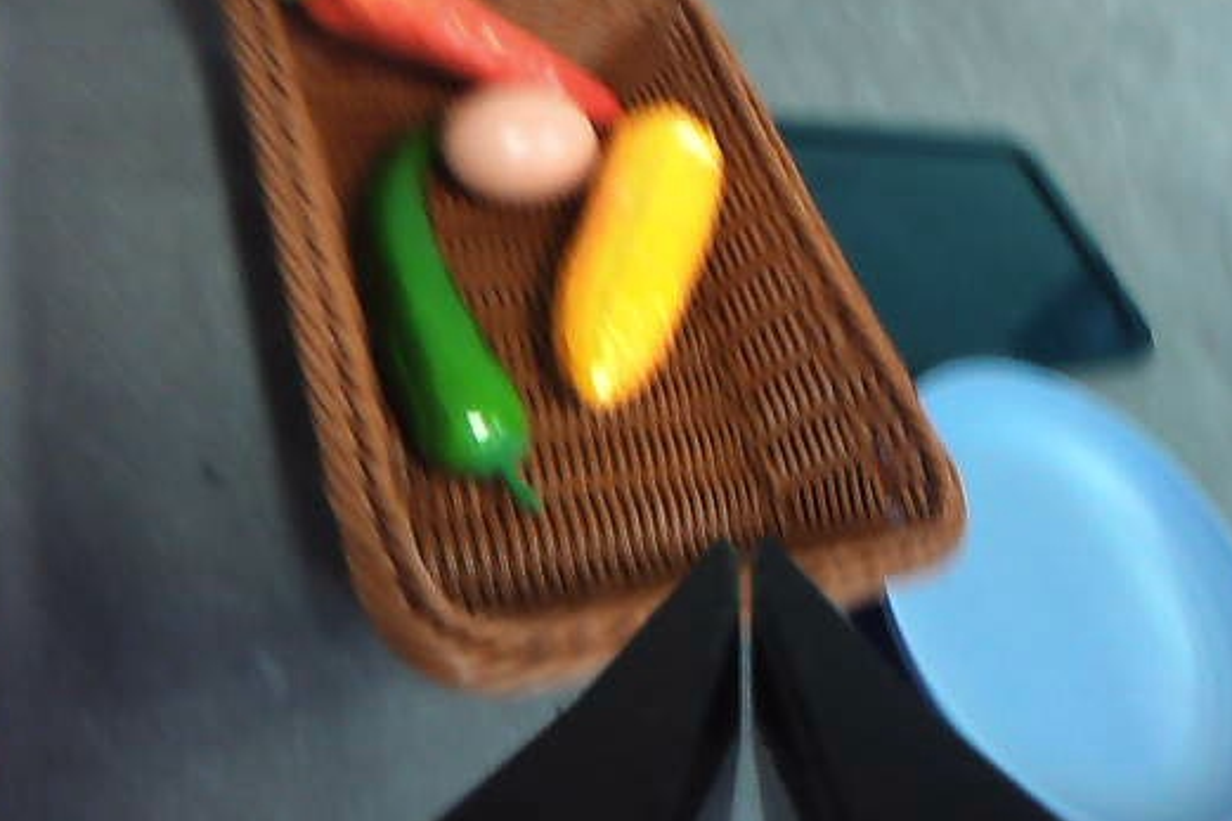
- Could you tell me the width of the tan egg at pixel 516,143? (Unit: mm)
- About 56 mm.
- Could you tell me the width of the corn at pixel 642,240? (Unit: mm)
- About 45 mm.
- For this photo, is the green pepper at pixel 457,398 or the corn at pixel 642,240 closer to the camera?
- The green pepper.
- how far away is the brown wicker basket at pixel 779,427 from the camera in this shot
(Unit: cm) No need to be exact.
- About 39 cm.
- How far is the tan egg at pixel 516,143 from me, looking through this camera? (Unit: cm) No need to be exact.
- About 39 cm.
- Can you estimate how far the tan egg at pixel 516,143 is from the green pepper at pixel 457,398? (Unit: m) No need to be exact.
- About 0.11 m.
